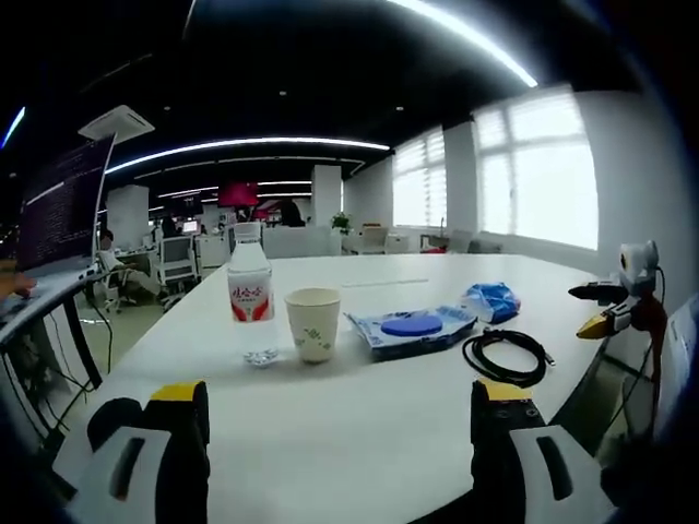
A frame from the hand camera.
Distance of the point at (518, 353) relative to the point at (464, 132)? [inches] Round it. Approximately 143 in
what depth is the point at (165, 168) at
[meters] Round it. Approximately 3.69 m
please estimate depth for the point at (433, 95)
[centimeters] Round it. Approximately 233 cm
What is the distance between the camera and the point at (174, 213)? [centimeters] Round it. Approximately 316 cm
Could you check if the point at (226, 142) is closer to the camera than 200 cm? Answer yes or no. No
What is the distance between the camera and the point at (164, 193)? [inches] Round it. Approximately 159 in
